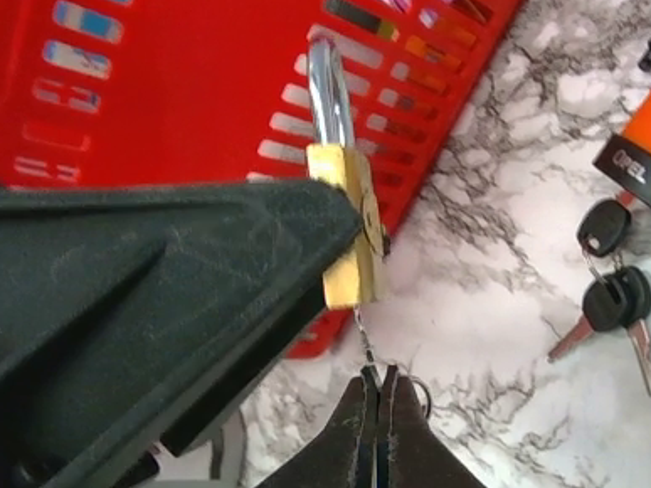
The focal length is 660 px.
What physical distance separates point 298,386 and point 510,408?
0.213 meters

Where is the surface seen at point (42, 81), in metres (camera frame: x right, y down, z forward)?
(-0.109, -0.062, 0.279)

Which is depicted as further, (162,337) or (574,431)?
(574,431)

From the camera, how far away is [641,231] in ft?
0.860

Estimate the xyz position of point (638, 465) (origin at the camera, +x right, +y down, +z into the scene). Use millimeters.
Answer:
(122, 86, 238)

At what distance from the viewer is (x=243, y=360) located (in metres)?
0.163

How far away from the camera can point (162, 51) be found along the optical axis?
0.293 meters

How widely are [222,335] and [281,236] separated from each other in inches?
0.81

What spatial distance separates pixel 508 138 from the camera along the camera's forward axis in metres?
0.346

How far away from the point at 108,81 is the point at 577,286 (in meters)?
0.218

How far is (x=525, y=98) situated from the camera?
0.342 meters

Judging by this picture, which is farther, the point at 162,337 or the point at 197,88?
the point at 197,88

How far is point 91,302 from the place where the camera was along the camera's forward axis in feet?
0.405

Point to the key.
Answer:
[367,345]

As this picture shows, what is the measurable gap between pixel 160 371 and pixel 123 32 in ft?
0.651

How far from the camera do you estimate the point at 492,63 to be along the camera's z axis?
37.1 cm

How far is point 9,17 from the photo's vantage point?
259 millimetres

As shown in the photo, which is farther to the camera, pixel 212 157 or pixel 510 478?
pixel 212 157
